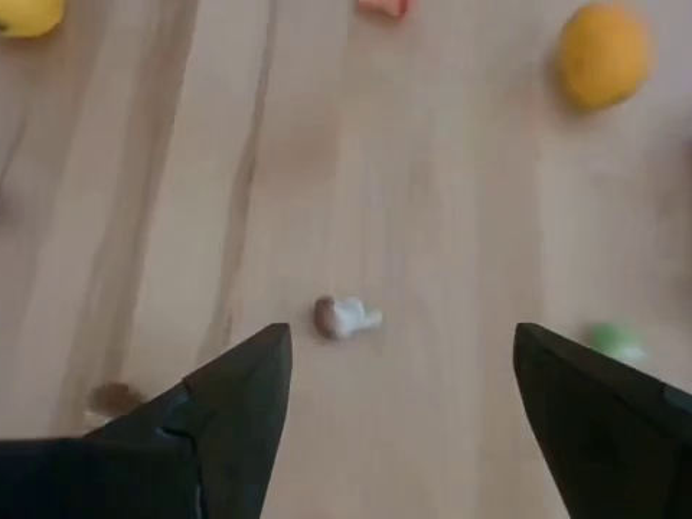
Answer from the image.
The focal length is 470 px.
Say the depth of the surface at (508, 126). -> 0.329 metres
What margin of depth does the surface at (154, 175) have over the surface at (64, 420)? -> 0.040 metres
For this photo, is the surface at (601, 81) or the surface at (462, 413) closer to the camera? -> the surface at (462, 413)
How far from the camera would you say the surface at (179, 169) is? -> 0.259 metres
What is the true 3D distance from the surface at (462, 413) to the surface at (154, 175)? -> 0.215 metres
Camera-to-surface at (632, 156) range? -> 0.353 metres
